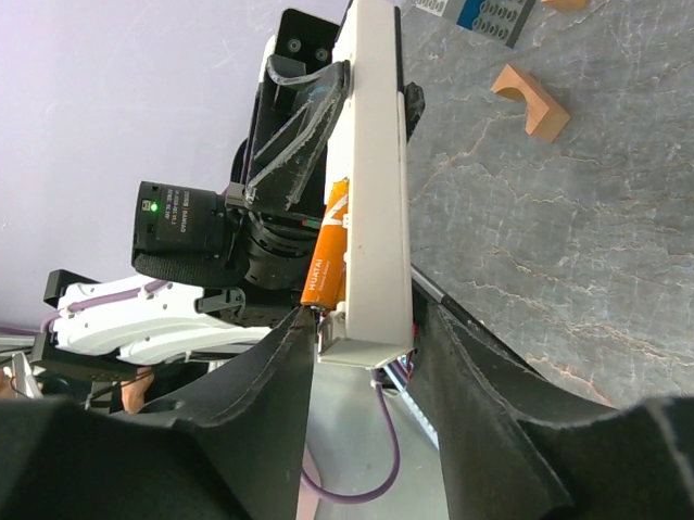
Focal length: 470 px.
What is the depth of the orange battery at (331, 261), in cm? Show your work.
Physical span ≈ 3.7 cm
Edges: (319, 308), (348, 200)
Span in pixels = sqrt((348 - 319)^2 + (308 - 200)^2) = 112 px
Depth = focal length * physical span / span in pixels = 470 * 3.7 / 112 = 15.5 cm
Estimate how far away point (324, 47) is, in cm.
29.9
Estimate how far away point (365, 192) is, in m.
0.15
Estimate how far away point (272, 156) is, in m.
0.22
